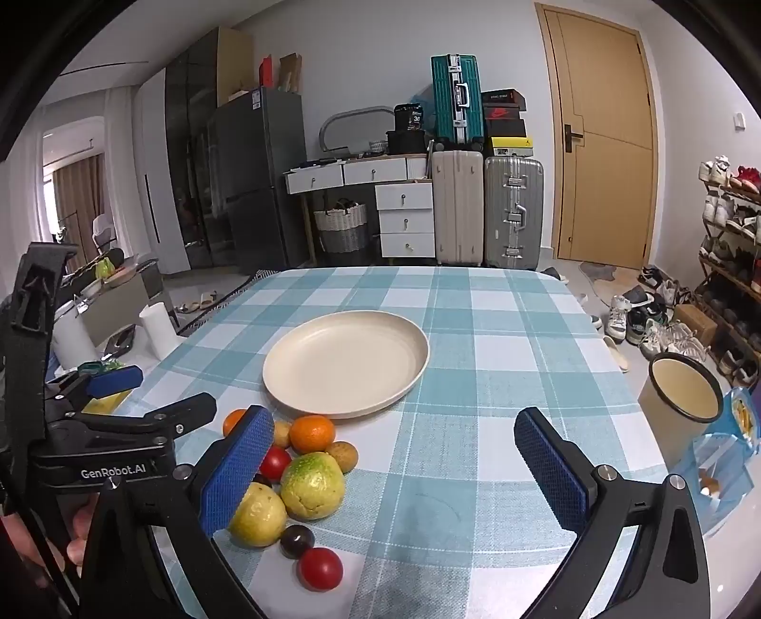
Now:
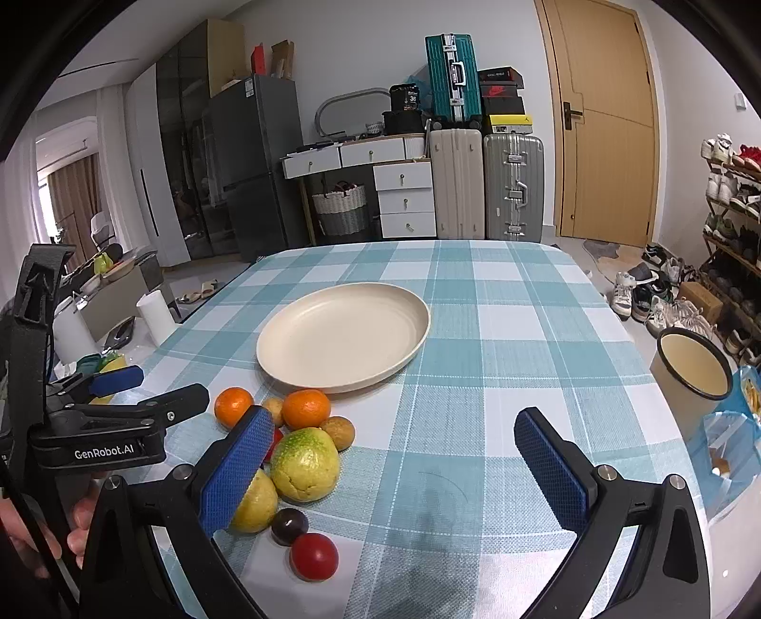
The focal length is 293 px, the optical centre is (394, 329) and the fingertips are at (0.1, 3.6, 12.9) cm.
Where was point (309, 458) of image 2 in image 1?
[318, 481]
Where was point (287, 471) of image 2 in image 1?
[298, 491]
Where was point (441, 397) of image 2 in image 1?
[438, 425]
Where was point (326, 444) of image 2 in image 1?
[333, 468]
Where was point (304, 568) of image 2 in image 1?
[311, 579]
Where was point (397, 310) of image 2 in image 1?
[397, 339]
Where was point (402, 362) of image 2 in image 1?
[403, 391]
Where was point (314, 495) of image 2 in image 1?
[321, 513]
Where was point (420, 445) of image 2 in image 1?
[418, 469]
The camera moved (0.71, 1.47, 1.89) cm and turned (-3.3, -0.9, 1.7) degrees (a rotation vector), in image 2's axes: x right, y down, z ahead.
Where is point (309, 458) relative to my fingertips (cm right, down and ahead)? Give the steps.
Same point in image 1: (318, 481)
Lens distortion: significant, but it mostly cancels in the depth
Without the rotation = (318, 481) rotated by (3.3, 0.9, -1.7) degrees = (329, 462)
Disparity in x = 329 - 309 = 20 px
Pixels from centre = 329 - 394 = -65 px
Depth = (focal length × move right - pixels from centre × move ahead) / disparity = (293 × 0.71 - (-65) × 1.89) / 20 = (208.03 - (-122.85)) / 20 = 330.88 / 20 = 16.5 cm
Right of the camera ≈ -5.3 cm
Down from the camera ≈ 8.1 cm
From the fingertips = (right, down, depth) - fingertips = (-5.3, 8.1, 16.5) - (0.1, 3.6, 12.9) = (-5.4, 4.5, 3.6) cm
Is that point where the fingertips would close? no
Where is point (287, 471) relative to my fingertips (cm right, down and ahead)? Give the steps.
Same point in image 1: (298, 491)
Lens distortion: significant, but it mostly cancels in the depth
Without the rotation = (298, 491) rotated by (3.3, 0.9, -1.7) degrees = (310, 471)
Disparity in x = 310 - 287 = 23 px
Pixels from centre = 310 - 394 = -84 px
Depth = (focal length × move right - pixels from centre × move ahead) / disparity = (293 × 0.71 - (-84) × 1.89) / 23 = (208.03 - (-158.76)) / 23 = 366.79 / 23 = 15.9 cm
Right of the camera ≈ -6.7 cm
Down from the camera ≈ 8.8 cm
From the fingertips = (right, down, depth) - fingertips = (-6.7, 8.8, 15.9) - (0.1, 3.6, 12.9) = (-6.8, 5.2, 3.0) cm
Is that point where the fingertips would close? no
